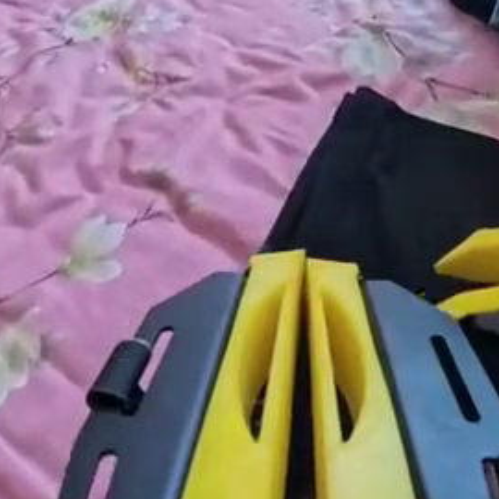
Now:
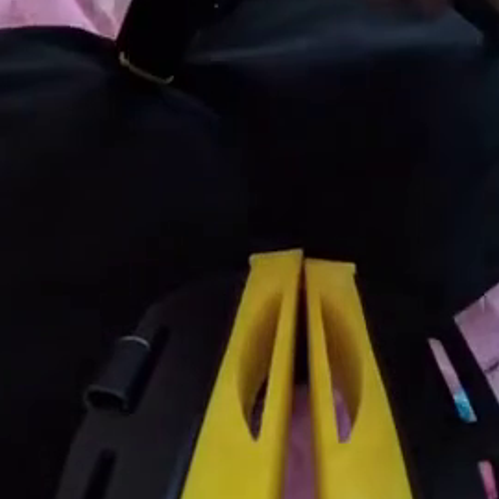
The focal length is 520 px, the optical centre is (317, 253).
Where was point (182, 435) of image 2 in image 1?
on the gripper
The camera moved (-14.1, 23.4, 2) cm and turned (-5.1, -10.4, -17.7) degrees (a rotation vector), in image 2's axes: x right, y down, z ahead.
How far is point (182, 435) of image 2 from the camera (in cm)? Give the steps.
Match in image 1: it moves with the camera, so can't triangulate
Estimated depth ≈ 7.7 cm
